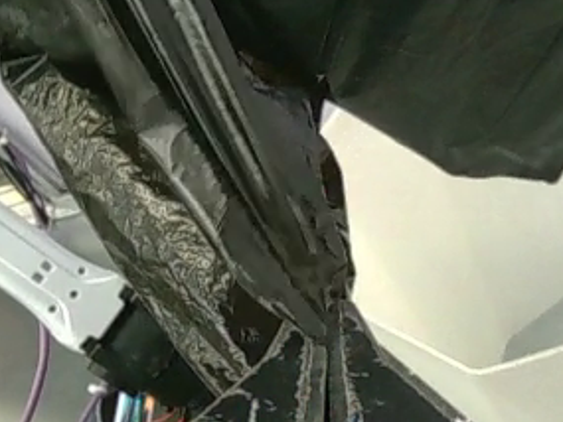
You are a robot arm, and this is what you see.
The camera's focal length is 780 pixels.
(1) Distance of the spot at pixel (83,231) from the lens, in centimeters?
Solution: The camera is 91.9 cm from the spot at pixel (83,231).
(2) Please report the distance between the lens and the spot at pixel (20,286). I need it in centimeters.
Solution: The spot at pixel (20,286) sits about 55.9 cm away.
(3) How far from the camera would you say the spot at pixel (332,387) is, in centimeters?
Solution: It's about 9.9 cm away.
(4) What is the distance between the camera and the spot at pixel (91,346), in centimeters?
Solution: Maybe 59.3 cm.
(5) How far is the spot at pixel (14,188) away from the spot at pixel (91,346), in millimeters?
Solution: About 442 mm, straight-line.
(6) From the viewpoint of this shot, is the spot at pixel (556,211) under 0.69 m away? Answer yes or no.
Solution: Yes
